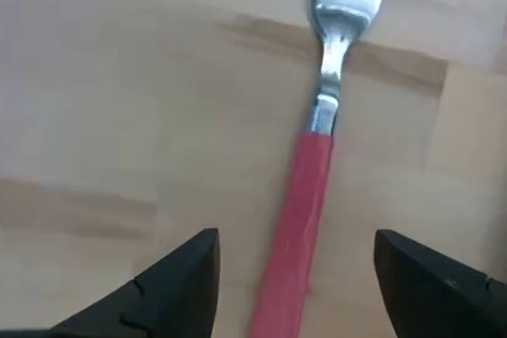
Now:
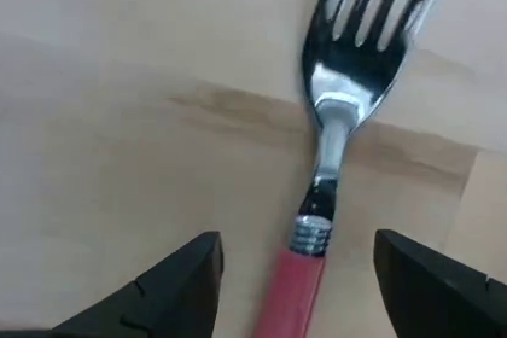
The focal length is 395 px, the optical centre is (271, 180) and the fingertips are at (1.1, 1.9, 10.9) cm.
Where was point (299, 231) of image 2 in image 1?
[313, 115]
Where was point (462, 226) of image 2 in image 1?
[442, 128]
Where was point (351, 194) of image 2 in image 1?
[351, 95]
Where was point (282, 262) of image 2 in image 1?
[301, 143]
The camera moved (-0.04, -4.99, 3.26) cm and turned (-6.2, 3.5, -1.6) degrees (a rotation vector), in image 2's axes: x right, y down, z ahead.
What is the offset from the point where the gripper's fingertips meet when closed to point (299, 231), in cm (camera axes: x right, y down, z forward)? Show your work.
Match in image 1: (313, 115)
Lens distortion: small
Corrected for the turn = (313, 115) rotated by (6.2, -3.5, 1.6) degrees = (292, 71)
Parallax in y = 71 − 231 = -160 px
Pixels from centre = 71 − 180 = -109 px
Depth = (focal length × move down − pixels from centre × move ahead) ÷ parallax = (395 × (-4.99) − (-109) × 3.26) ÷ (-160) = (-1971.05 − (-355.34)) ÷ (-160) = -1615.71 ÷ (-160) = 10.1 cm
Right of the camera = (x − centre x) × depth ÷ focal length = (299 − 271) × 10.1 ÷ 395 = 0.7 cm
Down from the camera = (y − centre y) × depth ÷ focal length = (231 − 180) × 10.1 ÷ 395 = 1.3 cm
From the fingertips = (right, down, depth) − fingertips = (0.7, 1.3, 10.1) − (1.1, 1.9, 10.9) = (-0.4, -0.6, -0.8) cm
Would the fingertips close on that exact spot? yes
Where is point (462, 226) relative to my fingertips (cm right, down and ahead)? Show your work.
Match in image 1: (442, 128)
Lens distortion: small
Corrected for the turn = (442, 128) rotated by (6.2, -3.5, 1.6) degrees = (419, 90)
Parallax in y = 90 − 226 = -136 px
Pixels from centre = 90 − 180 = -90 px
Depth = (focal length × move down − pixels from centre × move ahead) ÷ parallax = (395 × (-4.99) − (-90) × 3.26) ÷ (-136) = (-1971.05 − (-293.4)) ÷ (-136) = -1677.65 ÷ (-136) = 12.3 cm
Right of the camera = (x − centre x) × depth ÷ focal length = (462 − 271) × 12.3 ÷ 395 = 5.9 cm
Down from the camera = (y − centre y) × depth ÷ focal length = (226 − 180) × 12.3 ÷ 395 = 1.4 cm
From the fingertips = (right, down, depth) − fingertips = (5.9, 1.4, 12.3) − (1.1, 1.9, 10.9) = (4.8, -0.5, 1.4) cm
Would the fingertips close on that exact spot? no
